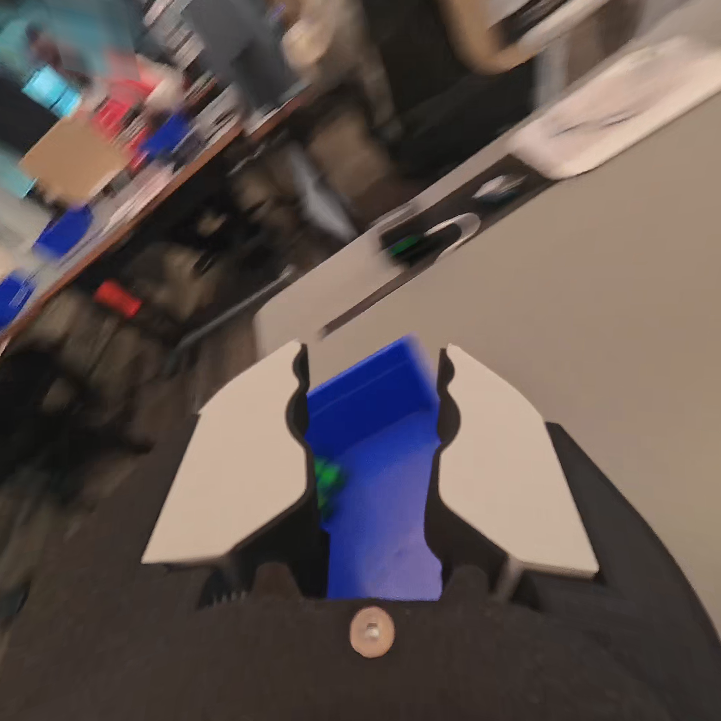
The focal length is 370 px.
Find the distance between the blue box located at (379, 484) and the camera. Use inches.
15.2 in

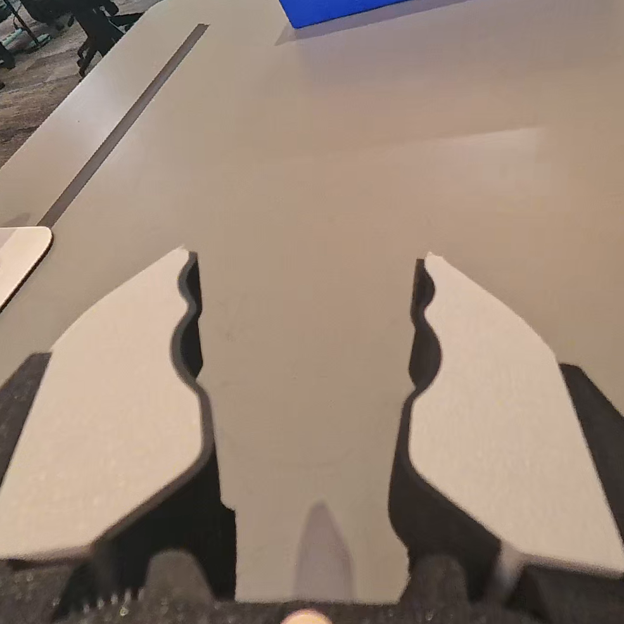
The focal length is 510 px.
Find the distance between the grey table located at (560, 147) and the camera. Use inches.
10.7 in

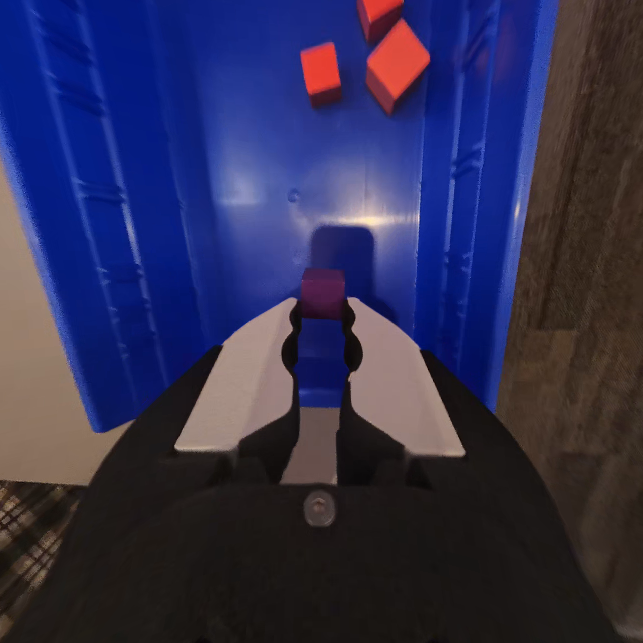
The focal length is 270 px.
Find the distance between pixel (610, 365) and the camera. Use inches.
36.3 in

